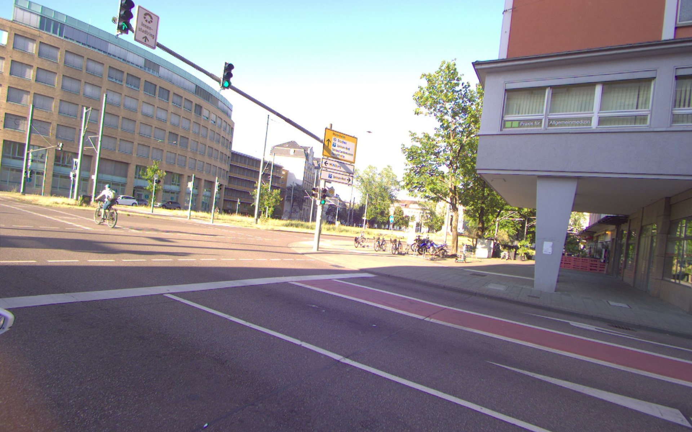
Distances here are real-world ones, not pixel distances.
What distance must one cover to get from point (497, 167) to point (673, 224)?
24.9ft

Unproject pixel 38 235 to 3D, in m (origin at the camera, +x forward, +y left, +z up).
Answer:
(10.34, 9.00, -0.26)

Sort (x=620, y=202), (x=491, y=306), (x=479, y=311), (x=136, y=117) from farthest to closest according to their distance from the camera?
(x=136, y=117) > (x=620, y=202) > (x=491, y=306) > (x=479, y=311)

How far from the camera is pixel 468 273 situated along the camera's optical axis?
1655 centimetres

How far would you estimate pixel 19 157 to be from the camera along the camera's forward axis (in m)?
50.0

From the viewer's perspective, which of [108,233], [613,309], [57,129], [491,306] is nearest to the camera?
[491,306]

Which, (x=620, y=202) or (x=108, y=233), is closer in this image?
(x=108, y=233)

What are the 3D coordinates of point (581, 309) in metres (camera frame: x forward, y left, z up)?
(10.11, -6.65, -2.30)

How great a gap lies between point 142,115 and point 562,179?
6678 centimetres

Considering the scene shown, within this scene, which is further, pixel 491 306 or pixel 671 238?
pixel 671 238

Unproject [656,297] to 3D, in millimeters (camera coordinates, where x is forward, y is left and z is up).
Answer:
(14279, -12389, -2791)

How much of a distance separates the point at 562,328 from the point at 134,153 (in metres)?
68.4

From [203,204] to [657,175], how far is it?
79.5 meters

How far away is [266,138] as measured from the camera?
38216 millimetres

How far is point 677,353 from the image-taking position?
6.86 metres

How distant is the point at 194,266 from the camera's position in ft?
29.0

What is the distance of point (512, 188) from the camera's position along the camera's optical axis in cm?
1666

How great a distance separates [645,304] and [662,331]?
4.27 m

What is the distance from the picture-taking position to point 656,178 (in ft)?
37.0

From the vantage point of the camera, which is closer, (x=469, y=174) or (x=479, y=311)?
(x=479, y=311)

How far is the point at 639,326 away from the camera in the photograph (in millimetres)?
9034

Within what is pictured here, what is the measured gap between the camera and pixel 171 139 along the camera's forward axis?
66795 mm

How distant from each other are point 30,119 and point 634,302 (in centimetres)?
6400
